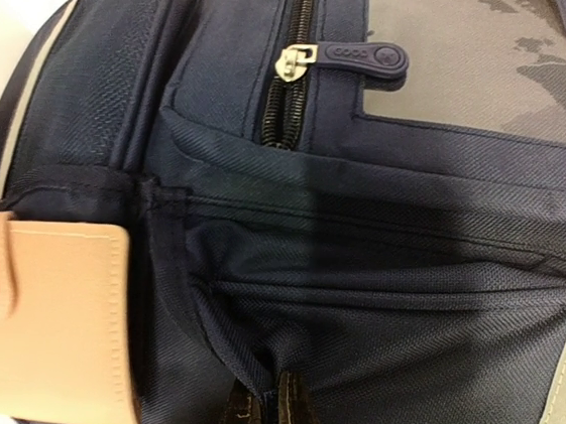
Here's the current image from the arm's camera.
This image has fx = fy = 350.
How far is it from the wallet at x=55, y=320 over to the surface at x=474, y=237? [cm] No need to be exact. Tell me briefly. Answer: Roughly 14 cm.
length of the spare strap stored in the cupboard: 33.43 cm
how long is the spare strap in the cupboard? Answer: the spare strap is 33.43 cm long.
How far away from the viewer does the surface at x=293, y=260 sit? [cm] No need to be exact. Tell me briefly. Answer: 10 cm or so.
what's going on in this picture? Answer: it's a close-up of a navy blue bag with a zipper and a grey patterned panel, with a tan stitched item at the left and dark gripper tips at the bottom edge.
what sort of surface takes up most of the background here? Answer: dark navy woven fabric
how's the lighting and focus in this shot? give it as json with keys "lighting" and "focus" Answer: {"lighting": "uneven, with a shadow across the middle", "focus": "slightly soft"}
